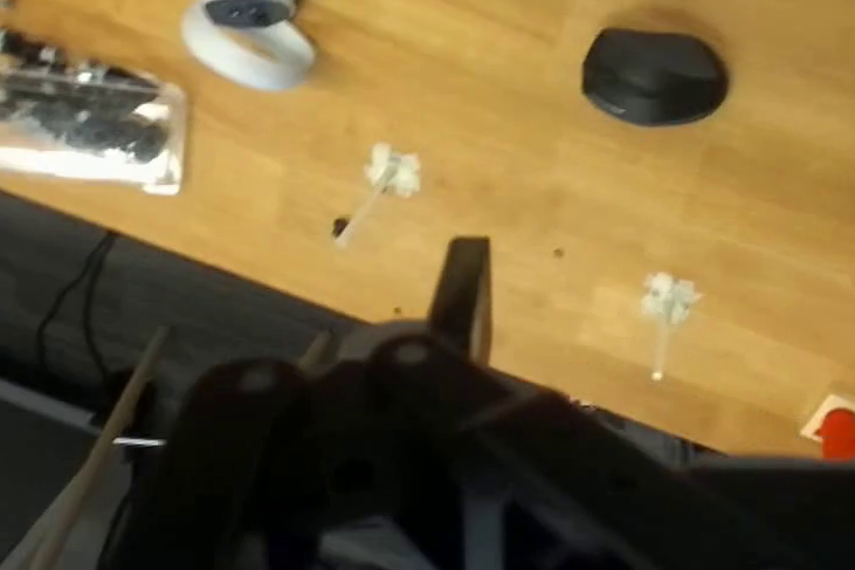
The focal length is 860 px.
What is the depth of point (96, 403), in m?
2.213
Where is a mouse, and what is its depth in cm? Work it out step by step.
Pixel: (652, 71)
Opposite edges: (583, 72), (727, 85)
Span in pixels = sqrt((727 - 583)**2 + (85 - 72)**2) = 145 px
True span ~ 10.3 cm
Distance from the camera = focal length * true span / span in pixels = 860 * 10.3 / 145 = 61.1 cm
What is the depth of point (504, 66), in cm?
65.6
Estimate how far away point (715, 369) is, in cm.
74.9
